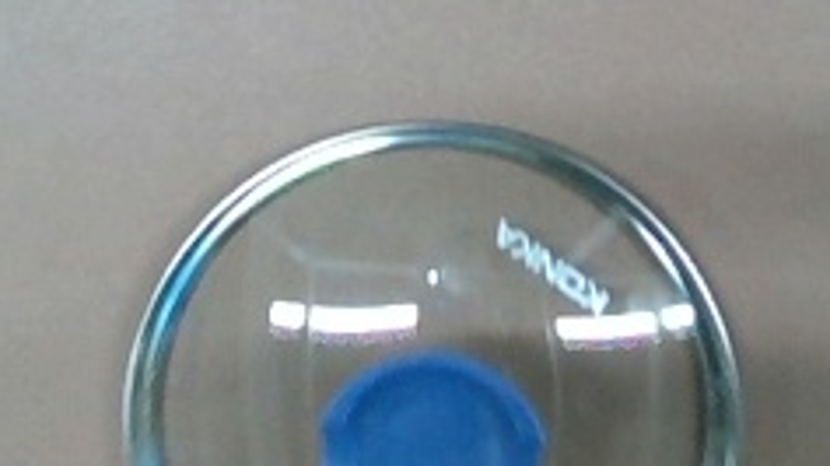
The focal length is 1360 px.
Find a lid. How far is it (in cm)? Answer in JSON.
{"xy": [432, 390], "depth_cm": 33.1}
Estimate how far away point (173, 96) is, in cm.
38.0
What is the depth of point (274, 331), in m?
0.383
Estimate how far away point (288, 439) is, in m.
0.385
